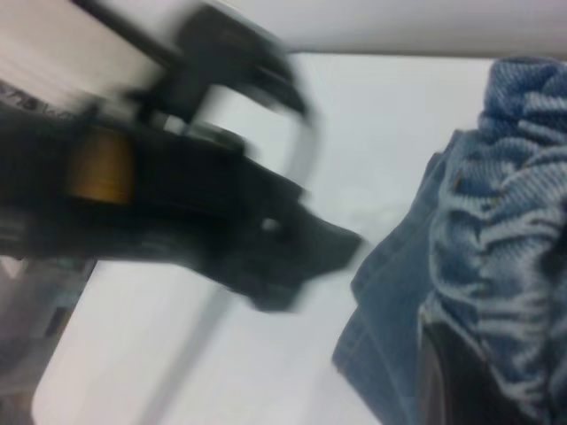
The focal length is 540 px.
(1) How much further from the camera does the surface at (106, 319) appear to be than the surface at (319, 21)? [cm] Format: JSON
Solution: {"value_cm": 18.1}
(2) How much further from the camera does the surface at (124, 313) appear to be than the surface at (275, 379)? [cm] Format: JSON
Solution: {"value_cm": 24.4}
(3) What is the true 3D distance from the surface at (322, 149) to the surface at (124, 313)? [cm] Format: JSON
Solution: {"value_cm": 36.1}
(4) I'd like to know the distance between the surface at (354, 55) and the surface at (319, 21). [cm] Format: JSON
Solution: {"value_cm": 5.8}
(5) How much distance lies between the surface at (405, 73) and the surface at (106, 319), point to point? [cm] Format: JSON
Solution: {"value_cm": 51.0}
(6) How far from the camera would you say the surface at (354, 55) is? [cm] Format: JSON
Solution: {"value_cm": 53.4}
(7) Please report the distance between the lens and the surface at (405, 73). [cm] Format: JSON
Solution: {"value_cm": 47.1}
